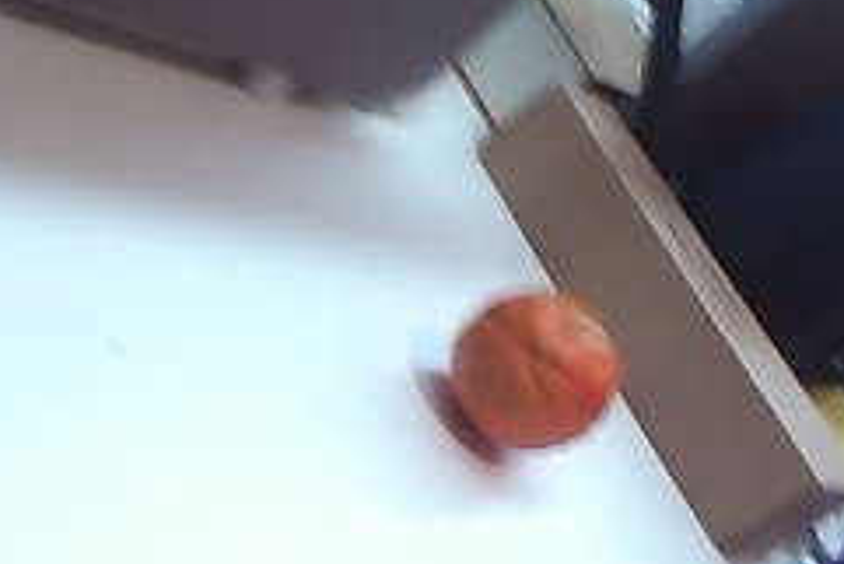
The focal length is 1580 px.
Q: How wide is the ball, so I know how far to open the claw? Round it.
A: 3 inches
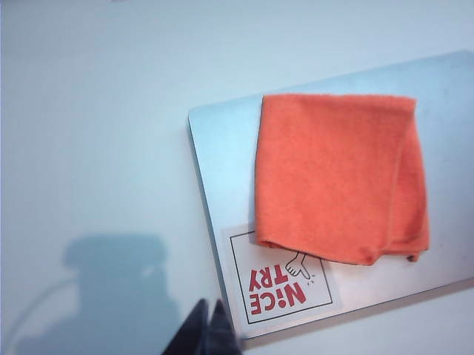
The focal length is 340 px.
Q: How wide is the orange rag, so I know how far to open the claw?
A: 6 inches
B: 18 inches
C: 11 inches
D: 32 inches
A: A: 6 inches
